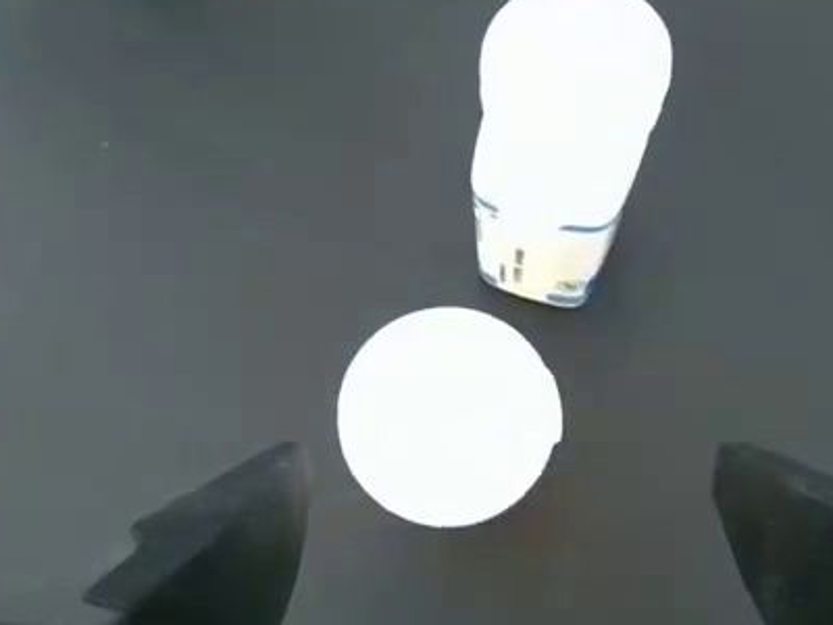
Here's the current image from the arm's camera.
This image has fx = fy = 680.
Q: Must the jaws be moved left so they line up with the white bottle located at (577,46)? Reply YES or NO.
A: NO
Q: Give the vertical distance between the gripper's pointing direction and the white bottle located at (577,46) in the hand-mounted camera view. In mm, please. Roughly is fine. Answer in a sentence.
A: The up/down offset of the white bottle located at (577,46) from the tool axis, in the tool frame, is 68 millimetres up.
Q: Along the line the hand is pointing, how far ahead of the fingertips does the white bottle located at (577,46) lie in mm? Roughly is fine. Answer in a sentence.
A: In the gripper's forward direction, the gap from the tips to the white bottle located at (577,46) measures 53 millimetres.
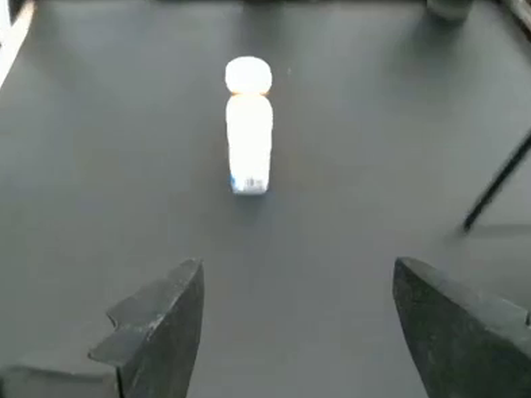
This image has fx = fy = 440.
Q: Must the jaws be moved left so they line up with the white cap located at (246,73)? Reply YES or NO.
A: YES
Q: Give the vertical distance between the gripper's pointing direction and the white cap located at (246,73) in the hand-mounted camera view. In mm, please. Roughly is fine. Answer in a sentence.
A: The up/down offset of the white cap located at (246,73) from the tool axis, in the tool frame, is 19 millimetres up.
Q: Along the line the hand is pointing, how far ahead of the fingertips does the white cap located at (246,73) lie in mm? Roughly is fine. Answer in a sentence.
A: In the gripper's forward direction, the gap from the tips to the white cap located at (246,73) measures 366 millimetres.
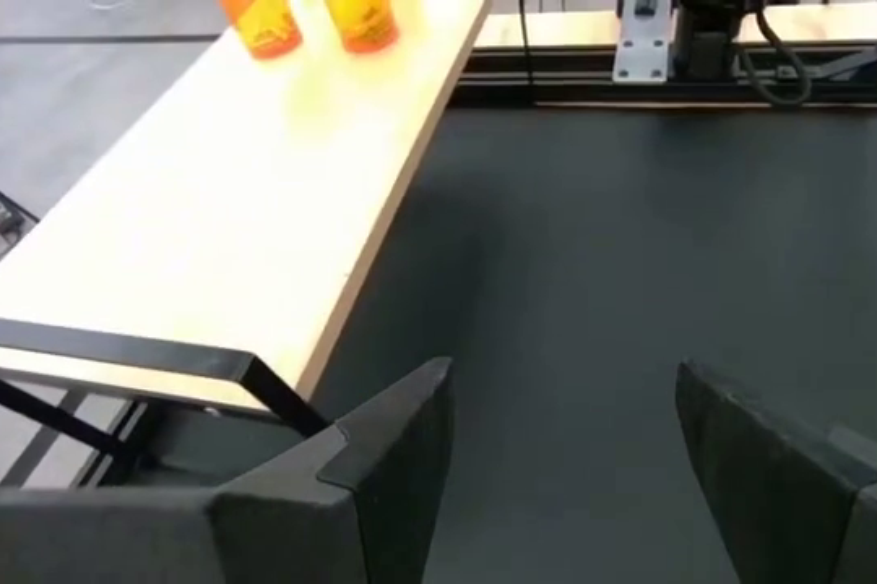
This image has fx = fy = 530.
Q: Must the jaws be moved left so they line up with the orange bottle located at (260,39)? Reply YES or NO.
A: YES
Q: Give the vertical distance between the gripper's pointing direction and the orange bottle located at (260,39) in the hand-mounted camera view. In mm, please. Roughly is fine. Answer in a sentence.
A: The up/down offset of the orange bottle located at (260,39) from the tool axis, in the tool frame, is 98 millimetres up.
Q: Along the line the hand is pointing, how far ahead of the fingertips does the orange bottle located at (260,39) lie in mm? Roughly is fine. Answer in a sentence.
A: In the gripper's forward direction, the gap from the tips to the orange bottle located at (260,39) measures 286 millimetres.
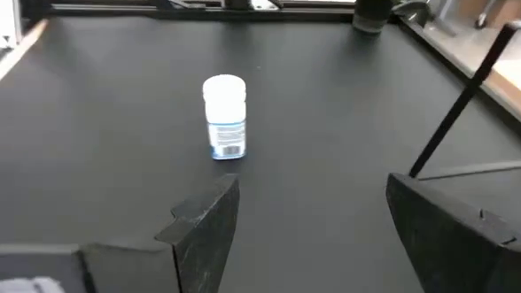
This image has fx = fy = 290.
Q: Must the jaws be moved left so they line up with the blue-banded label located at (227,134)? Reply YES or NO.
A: YES
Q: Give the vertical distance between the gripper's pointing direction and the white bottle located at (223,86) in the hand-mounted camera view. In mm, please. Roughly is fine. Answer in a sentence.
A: The up/down offset of the white bottle from the tool axis, in the tool frame, is 2 millimetres up.
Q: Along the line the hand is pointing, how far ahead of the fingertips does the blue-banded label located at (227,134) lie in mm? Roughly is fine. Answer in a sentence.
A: In the gripper's forward direction, the gap from the tips to the blue-banded label located at (227,134) measures 181 millimetres.
